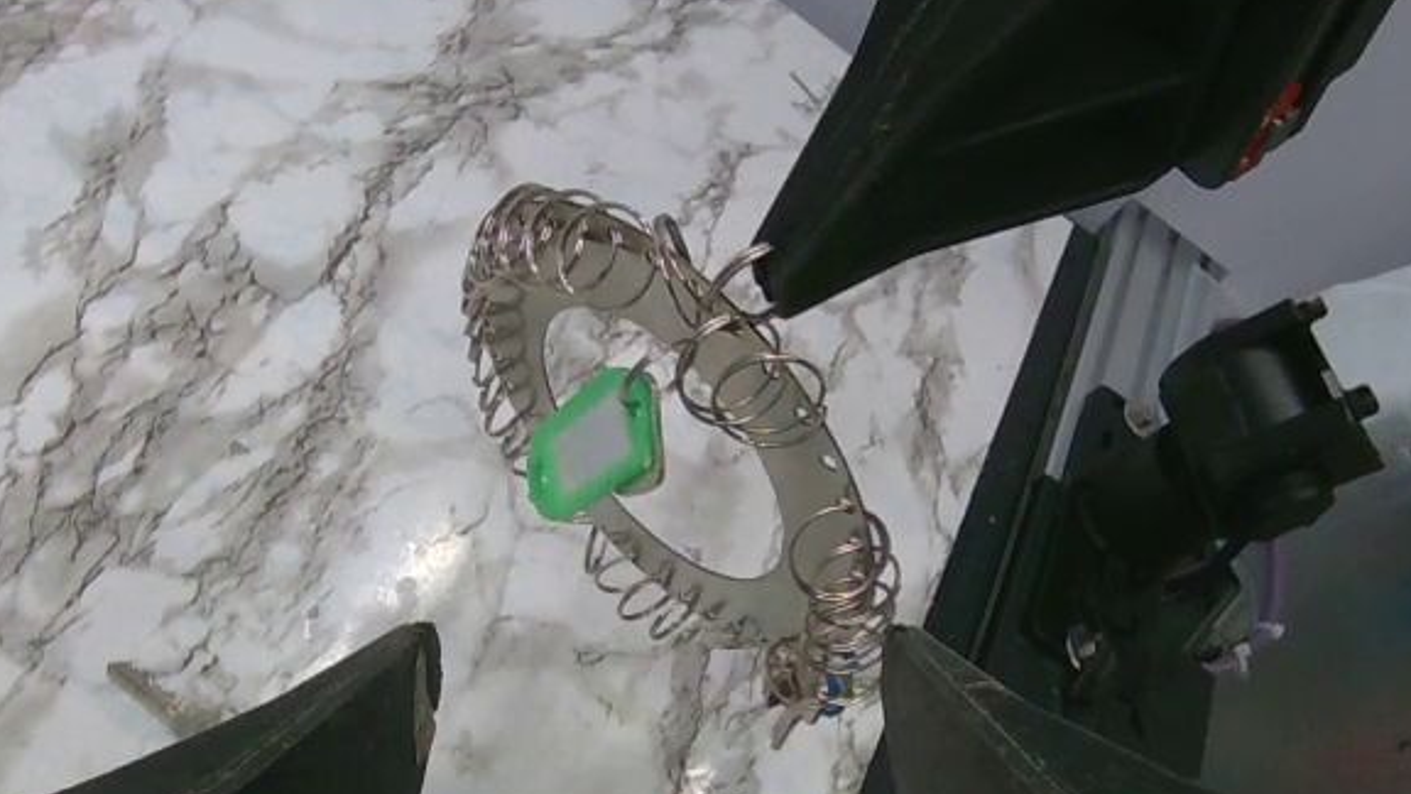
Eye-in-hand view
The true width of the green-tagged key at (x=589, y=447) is 0.022m.
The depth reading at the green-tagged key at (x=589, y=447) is 0.186m.
